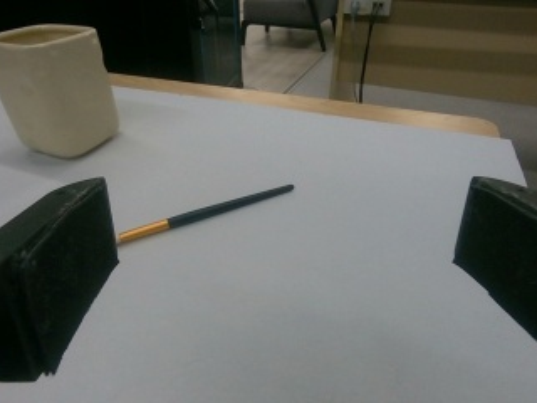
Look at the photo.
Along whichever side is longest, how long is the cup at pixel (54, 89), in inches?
roughly 5.4 inches
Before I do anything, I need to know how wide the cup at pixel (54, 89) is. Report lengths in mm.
roughly 97 millimetres
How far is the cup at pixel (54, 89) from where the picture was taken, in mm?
roughly 316 millimetres
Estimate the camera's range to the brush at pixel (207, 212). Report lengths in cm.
roughly 28.2 centimetres
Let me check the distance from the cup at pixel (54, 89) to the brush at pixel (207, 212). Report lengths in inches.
roughly 7.0 inches
